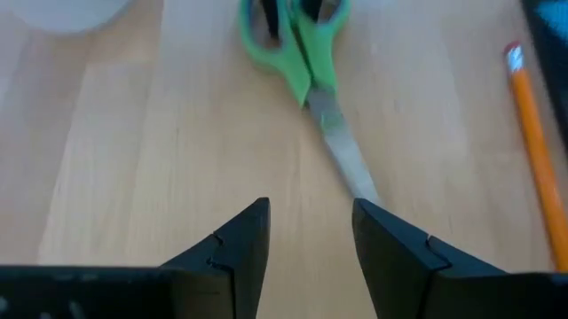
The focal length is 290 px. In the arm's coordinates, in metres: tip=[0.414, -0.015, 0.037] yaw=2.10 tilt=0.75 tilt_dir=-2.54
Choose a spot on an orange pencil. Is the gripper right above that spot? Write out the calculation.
Orange pencil: at (532, 133)
Going straight down, the gripper lands at: (311, 232)
Offset right in the image ≈ 0.121 m
Offset up in the image ≈ 0.050 m
Image right, in the arm's axes = (cos(yaw), sin(yaw)) = (cos(2.10), sin(2.10)) = (-0.505, 0.863)
Image up, in the arm's axes = (-sin(yaw), cos(yaw)) = (-0.863, -0.505)
Move = offset right · image right + offset up · image up = 0.121 · (-0.505, 0.863) + 0.050 · (-0.863, -0.505) = (-0.104, 0.079) m
Goal = tip + move = (0.414, -0.015) + (-0.104, 0.079) = (0.310, 0.064) m
Length of the move = √((-0.104)² + 0.079²) = 0.131 m
Lined up (within 0.02 m)? 0.131 ≥ 0.02, so no
